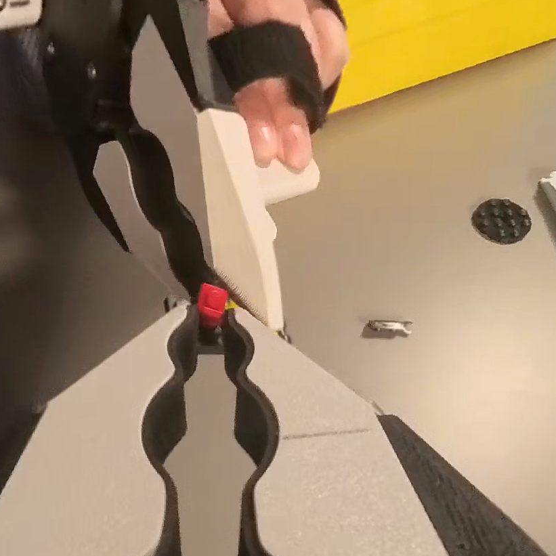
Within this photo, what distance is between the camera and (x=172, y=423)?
100 millimetres

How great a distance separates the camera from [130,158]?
19.5cm

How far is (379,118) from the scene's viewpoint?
0.403 m

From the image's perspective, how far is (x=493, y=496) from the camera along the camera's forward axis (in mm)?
249

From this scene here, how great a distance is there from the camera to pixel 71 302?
28.9 centimetres

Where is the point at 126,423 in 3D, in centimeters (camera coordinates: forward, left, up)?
(8.9, 2.7, -2.6)

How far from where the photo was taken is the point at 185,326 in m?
0.122

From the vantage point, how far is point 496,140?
399 millimetres

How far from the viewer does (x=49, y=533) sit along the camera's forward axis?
0.066m

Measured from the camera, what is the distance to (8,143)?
359mm
